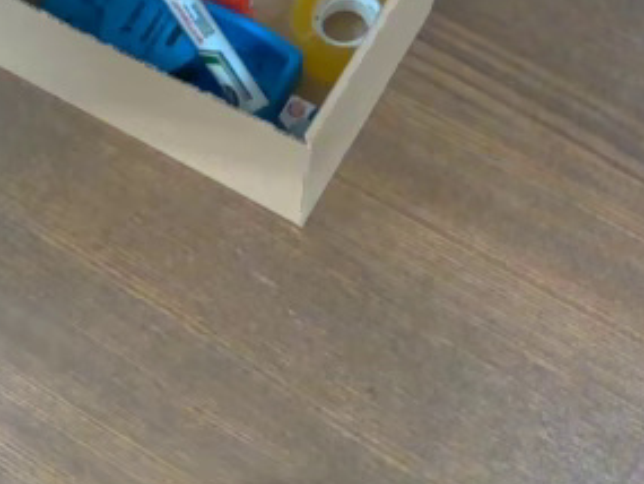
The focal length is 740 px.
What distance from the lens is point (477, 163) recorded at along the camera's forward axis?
38.0cm

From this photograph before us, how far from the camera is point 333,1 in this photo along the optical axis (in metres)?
0.39

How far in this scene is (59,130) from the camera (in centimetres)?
37.4

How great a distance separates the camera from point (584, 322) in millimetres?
361

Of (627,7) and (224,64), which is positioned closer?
(224,64)

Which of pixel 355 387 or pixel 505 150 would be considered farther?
pixel 505 150

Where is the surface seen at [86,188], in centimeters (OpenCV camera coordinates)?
(-12.1, -2.8, 36.6)

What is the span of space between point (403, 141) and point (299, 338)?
113 millimetres

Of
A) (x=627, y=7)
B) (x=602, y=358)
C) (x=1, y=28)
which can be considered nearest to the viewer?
(x=1, y=28)

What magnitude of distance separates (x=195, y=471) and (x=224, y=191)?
13.7 cm

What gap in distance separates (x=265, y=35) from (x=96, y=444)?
0.22 metres

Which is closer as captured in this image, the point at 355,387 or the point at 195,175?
the point at 355,387

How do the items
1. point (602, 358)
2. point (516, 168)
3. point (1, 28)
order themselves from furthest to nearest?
point (516, 168) > point (602, 358) > point (1, 28)

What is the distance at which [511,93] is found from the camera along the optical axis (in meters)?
0.39

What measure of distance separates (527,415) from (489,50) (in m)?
0.18

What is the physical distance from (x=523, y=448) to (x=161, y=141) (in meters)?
0.22

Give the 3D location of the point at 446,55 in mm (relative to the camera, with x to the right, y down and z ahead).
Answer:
(62, -96, 396)

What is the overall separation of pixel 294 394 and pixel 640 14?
0.26 metres

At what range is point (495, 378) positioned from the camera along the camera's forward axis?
351mm

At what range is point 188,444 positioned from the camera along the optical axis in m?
0.34

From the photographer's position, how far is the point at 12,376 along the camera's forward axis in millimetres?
338

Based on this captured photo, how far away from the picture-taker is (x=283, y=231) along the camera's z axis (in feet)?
1.20

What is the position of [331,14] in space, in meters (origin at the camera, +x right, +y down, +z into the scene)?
(0.003, -0.119, 0.393)
